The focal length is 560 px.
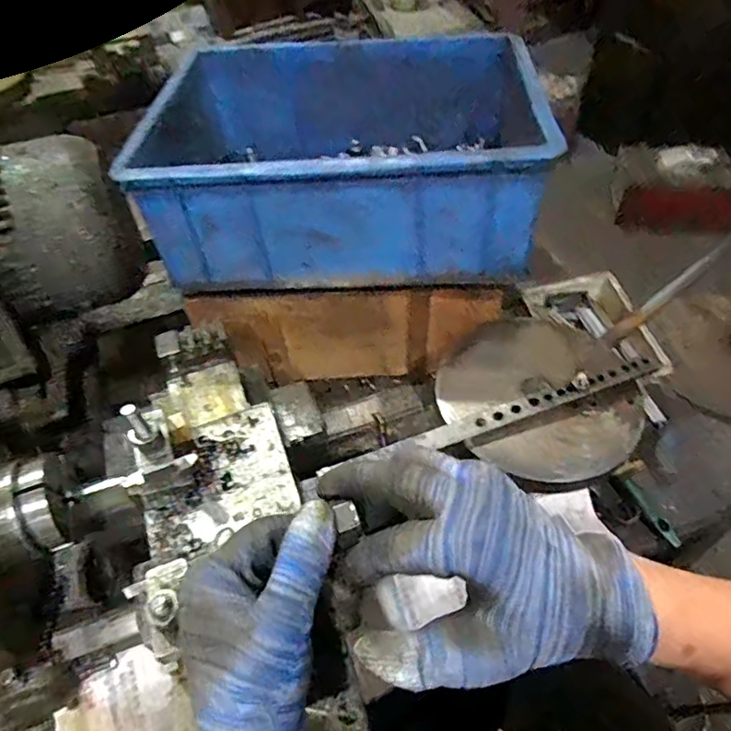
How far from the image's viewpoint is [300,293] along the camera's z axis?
0.613 metres

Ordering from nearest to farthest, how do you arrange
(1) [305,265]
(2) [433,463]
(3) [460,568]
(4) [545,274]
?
1. (3) [460,568]
2. (2) [433,463]
3. (1) [305,265]
4. (4) [545,274]

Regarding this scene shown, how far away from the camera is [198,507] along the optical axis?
42.1 centimetres

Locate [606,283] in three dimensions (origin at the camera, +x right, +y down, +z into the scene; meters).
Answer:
(0.324, -0.111, 0.756)

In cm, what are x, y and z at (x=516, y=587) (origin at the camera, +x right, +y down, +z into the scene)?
(6.3, 9.2, 23.2)

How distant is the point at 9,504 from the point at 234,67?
559 mm

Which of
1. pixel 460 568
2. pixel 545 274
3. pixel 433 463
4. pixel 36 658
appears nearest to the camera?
pixel 460 568

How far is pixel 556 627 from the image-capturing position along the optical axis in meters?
0.236

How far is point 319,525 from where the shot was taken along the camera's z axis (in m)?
0.256

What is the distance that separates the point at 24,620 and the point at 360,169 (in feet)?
1.474

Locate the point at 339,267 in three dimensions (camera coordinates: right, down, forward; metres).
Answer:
(-0.027, -0.101, 0.579)

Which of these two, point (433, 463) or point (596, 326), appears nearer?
point (433, 463)

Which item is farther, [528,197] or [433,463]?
[528,197]

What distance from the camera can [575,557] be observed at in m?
0.258

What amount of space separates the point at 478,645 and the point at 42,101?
1251mm

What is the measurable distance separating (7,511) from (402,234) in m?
0.393

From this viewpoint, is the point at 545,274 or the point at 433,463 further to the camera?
the point at 545,274

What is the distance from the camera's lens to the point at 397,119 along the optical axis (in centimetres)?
73.1

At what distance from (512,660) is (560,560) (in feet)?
0.154

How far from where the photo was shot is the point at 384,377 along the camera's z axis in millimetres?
724

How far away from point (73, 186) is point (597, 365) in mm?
555

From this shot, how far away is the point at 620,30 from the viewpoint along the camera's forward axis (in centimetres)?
203.9

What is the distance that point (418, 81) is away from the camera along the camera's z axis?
27.30 inches
